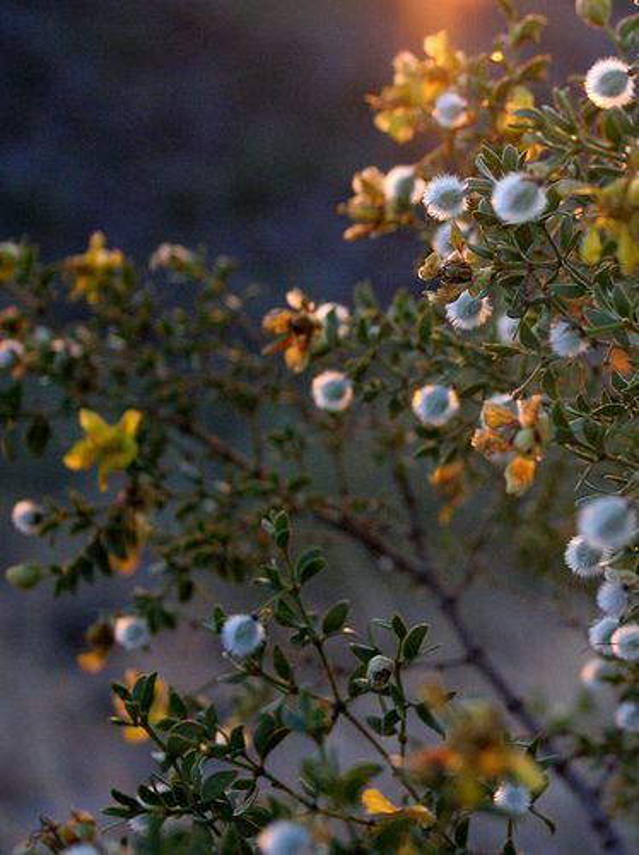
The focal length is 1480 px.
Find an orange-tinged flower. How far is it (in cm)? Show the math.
Pixel: (513, 438)
Endpoints: (511, 402), (518, 495)
Size in the image = sqrt((518 - 511)^2 + (495 - 402)^2) = 93 px
Physical size: about 1.4 cm
Depth = focal length * physical size / size in the image = 1480 * 1.4 / 93 = 22.3 cm
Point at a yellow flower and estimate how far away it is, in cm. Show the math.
Pixel: (105, 445)
Endpoints: (74, 469), (140, 414)
Size in the image = sqrt((140 - 74)^2 + (469 - 414)^2) = 86 px
Physical size: about 1.8 cm
Depth = focal length * physical size / size in the image = 1480 * 1.8 / 86 = 31.0 cm
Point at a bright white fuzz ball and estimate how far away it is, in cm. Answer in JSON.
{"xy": [518, 199], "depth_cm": 21.3}
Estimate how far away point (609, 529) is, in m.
0.198
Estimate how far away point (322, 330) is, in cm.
29.4
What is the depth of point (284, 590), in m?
0.227
